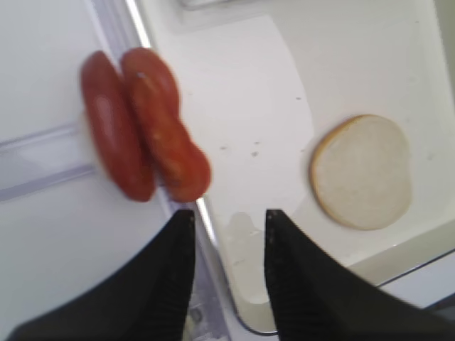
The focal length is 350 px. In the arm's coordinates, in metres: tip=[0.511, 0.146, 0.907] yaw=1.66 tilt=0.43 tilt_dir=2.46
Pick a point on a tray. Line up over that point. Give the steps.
Tray: at (364, 57)
Where the gripper would land: (185, 192)
Gap right in the picture: about 0.151 m
Gap up in the picture: about 0.091 m
Picture right, in the arm's axes = (cos(yaw), sin(yaw)) = (cos(1.66), sin(1.66)) = (-0.089, 0.996)
Picture up, in the arm's axes = (-sin(yaw), cos(yaw)) = (-0.996, -0.089)
Move = gap right * picture right + gap up * picture up = 0.151 * (-0.089, 0.996) + 0.091 * (-0.996, -0.089) = (-0.104, 0.142) m
Target = tip + move = (0.511, 0.146) + (-0.104, 0.142) = (0.407, 0.288) m
Distance to move = sqrt((-0.104)^2 + 0.142^2) = 0.176 m
Lined up already (within 0.02 m)? 0.176 >= 0.02, so no
